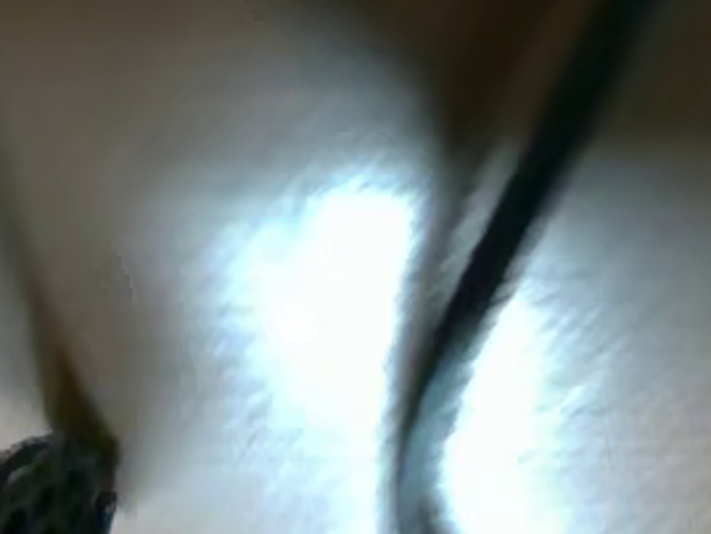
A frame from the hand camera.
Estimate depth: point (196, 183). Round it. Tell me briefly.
I'd say 0.08 meters.
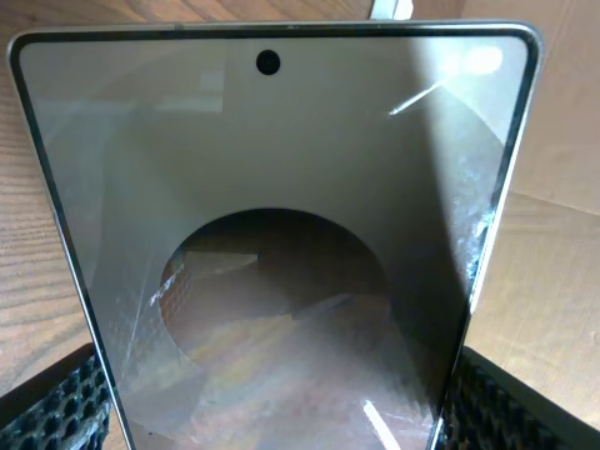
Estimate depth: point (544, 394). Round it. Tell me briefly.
I'd say 0.82 meters.
